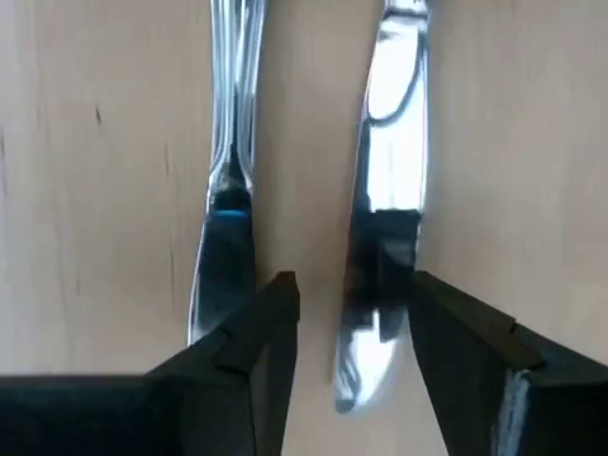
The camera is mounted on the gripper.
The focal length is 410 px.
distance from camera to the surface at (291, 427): 0.121 m
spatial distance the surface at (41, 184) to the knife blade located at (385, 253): 0.091 m
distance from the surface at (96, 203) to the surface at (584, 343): 0.146 m
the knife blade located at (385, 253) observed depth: 0.109 m
